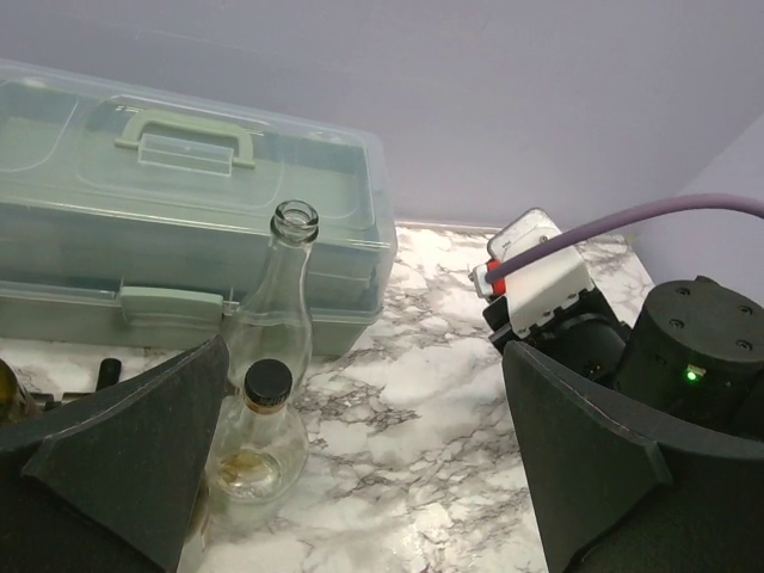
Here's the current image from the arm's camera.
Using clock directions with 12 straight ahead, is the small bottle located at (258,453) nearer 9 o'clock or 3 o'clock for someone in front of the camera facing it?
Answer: 3 o'clock
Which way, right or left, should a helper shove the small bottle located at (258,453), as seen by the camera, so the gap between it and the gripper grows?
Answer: left
